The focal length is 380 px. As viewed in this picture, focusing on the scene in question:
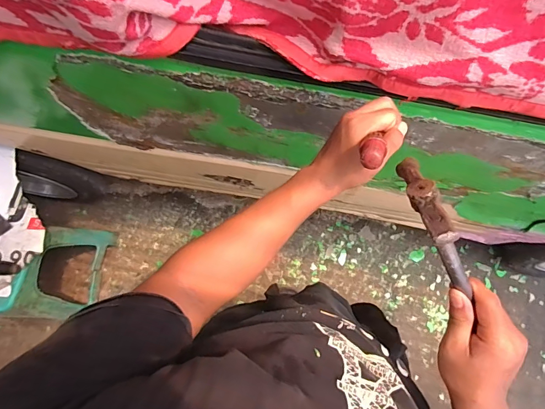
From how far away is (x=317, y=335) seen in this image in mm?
400

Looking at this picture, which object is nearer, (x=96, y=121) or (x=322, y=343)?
(x=322, y=343)

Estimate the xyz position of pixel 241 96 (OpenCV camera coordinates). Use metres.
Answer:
(-0.047, -0.161, 0.565)

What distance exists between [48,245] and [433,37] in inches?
40.34

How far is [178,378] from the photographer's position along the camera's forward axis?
0.867 ft

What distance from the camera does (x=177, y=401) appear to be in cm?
24.0

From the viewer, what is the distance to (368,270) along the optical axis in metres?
1.416

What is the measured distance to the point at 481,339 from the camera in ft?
1.123

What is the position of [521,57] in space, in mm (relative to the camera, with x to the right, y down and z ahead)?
(279, -165, 424)

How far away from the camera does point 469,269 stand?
4.691 feet

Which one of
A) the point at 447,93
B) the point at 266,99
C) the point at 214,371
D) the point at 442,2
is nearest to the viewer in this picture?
the point at 214,371

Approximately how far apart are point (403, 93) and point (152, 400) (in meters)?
0.452

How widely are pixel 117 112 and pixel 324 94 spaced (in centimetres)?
37.7

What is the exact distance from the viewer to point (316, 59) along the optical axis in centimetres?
49.7

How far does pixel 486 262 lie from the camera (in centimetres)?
145.1

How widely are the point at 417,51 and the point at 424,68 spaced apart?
2.2 centimetres

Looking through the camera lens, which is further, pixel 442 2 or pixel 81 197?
pixel 81 197

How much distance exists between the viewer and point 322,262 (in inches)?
55.94

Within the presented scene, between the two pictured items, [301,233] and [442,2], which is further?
[301,233]

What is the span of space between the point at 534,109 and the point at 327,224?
0.975 meters

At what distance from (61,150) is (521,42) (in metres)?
1.007

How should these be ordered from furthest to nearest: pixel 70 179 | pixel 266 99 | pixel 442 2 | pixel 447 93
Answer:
pixel 70 179 > pixel 266 99 > pixel 447 93 > pixel 442 2

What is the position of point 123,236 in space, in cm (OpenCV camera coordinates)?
(-55.8, 12.1, 141.0)
